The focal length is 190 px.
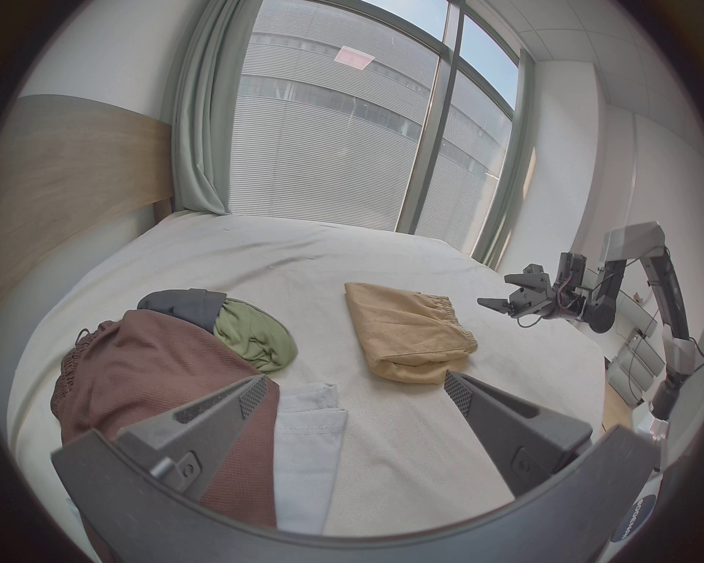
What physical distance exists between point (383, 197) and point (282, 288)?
1225 mm

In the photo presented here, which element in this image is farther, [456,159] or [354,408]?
[456,159]

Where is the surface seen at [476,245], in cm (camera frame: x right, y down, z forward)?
(133.3, -39.2, 180.1)

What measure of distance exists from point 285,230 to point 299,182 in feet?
1.61

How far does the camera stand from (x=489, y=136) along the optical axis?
4.202ft

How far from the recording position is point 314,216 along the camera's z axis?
1227 millimetres

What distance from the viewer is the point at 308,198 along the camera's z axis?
3.798 ft

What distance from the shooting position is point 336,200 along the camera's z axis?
123.5 centimetres

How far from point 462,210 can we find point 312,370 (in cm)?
192.6

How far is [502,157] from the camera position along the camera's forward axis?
4.710ft

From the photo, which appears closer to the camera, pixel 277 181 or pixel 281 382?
pixel 281 382

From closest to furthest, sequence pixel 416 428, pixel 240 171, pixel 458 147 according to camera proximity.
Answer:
pixel 416 428 < pixel 240 171 < pixel 458 147

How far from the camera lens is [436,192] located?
1.41m

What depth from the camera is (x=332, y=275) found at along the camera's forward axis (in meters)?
0.52

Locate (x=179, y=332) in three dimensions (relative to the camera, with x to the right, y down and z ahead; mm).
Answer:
(-222, 65, 188)

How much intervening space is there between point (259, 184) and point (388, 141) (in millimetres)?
934

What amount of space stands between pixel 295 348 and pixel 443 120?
5.558 ft

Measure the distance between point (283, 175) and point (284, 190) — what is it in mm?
98

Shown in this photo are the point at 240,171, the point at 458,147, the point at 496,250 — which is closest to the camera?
the point at 240,171

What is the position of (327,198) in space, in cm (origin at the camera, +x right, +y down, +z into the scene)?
(-16.7, -55.9, 120.7)

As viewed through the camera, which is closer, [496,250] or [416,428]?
[416,428]

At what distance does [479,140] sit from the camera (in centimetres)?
127.7

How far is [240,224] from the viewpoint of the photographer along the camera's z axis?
0.77m
